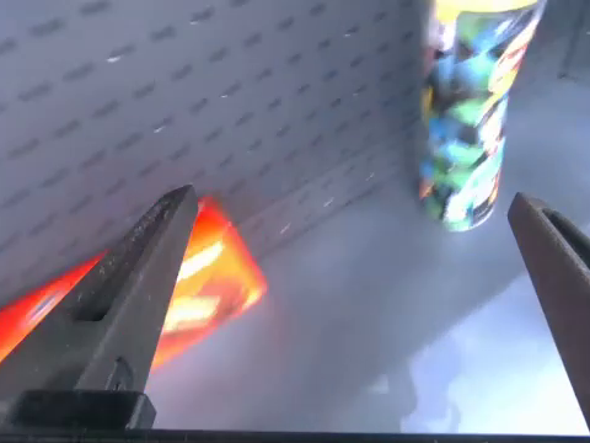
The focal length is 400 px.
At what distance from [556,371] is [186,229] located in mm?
281

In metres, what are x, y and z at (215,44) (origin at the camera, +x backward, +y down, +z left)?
(-0.222, -0.094, 0.042)

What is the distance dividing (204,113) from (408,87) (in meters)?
0.181

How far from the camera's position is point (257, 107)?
261mm

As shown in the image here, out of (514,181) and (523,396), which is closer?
(523,396)

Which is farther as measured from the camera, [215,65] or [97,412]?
[215,65]

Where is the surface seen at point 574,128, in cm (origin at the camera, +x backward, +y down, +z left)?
(-42.6, -10.1, -30.3)

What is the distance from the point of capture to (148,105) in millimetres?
223

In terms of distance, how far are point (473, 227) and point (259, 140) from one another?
0.700 feet

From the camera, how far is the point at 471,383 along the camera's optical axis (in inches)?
10.93

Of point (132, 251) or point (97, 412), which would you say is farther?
point (132, 251)

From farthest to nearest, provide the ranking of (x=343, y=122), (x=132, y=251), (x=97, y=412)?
1. (x=343, y=122)
2. (x=132, y=251)
3. (x=97, y=412)

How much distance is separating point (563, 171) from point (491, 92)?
0.201 meters

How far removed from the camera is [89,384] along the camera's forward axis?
0.072 metres

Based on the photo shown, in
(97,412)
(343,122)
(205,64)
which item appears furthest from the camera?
(343,122)

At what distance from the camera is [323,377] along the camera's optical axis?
300mm

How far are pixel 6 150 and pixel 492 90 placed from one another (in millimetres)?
267

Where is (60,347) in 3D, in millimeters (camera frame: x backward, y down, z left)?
(-75, 22, 42)

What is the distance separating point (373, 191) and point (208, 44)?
0.225 metres

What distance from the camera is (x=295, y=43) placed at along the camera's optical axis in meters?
0.247

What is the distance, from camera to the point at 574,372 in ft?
0.297

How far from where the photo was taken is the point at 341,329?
32.3 centimetres

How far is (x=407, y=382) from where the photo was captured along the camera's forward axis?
286 mm
